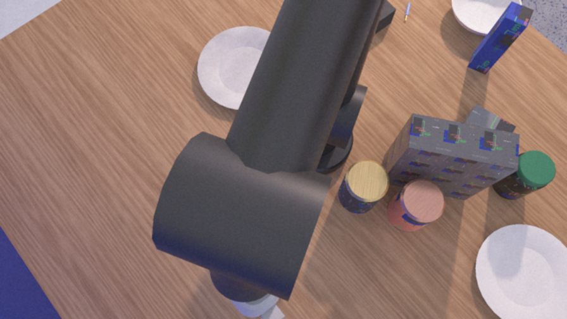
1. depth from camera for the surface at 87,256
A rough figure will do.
approximately 0.80 meters
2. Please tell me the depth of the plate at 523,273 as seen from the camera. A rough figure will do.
approximately 0.79 meters
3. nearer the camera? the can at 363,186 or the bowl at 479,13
the can
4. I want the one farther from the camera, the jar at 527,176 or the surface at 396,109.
the surface at 396,109
